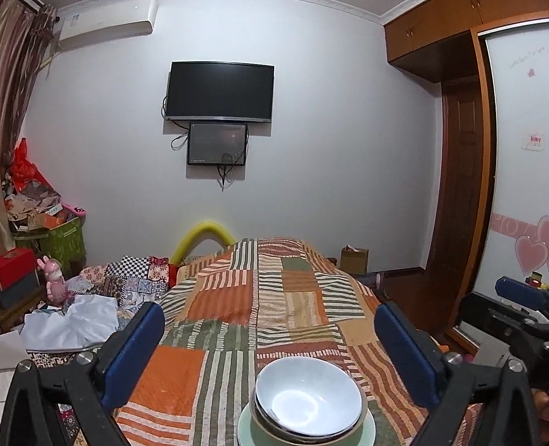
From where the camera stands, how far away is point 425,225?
2293 mm

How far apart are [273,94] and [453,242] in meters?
2.030

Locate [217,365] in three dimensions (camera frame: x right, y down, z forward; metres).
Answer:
(-0.109, 0.274, 0.425)

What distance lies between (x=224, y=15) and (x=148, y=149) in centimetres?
120.5

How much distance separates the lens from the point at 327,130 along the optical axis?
1842mm

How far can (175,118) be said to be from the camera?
1515 millimetres

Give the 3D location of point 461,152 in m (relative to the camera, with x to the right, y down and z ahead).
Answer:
(1.727, -0.672, 1.823)

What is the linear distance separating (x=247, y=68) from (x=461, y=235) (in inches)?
88.55

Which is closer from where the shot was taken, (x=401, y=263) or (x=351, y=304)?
(x=351, y=304)

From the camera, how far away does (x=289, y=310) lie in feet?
2.239

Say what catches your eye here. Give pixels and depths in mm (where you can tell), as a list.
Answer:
- wardrobe (538, 212)
- white bowl (308, 398): 306 mm
- patchwork striped bedcover (269, 295): 737 mm
- TV (220, 90): 1539 mm
- green bowl (301, 440): 203 mm

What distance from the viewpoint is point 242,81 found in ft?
5.117

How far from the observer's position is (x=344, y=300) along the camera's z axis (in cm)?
74.1

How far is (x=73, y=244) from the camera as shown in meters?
1.351

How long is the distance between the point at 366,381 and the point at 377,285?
4.882 ft

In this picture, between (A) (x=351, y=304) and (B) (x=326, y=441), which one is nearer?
(B) (x=326, y=441)

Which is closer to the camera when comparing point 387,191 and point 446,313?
point 446,313

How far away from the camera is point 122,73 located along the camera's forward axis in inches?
54.82
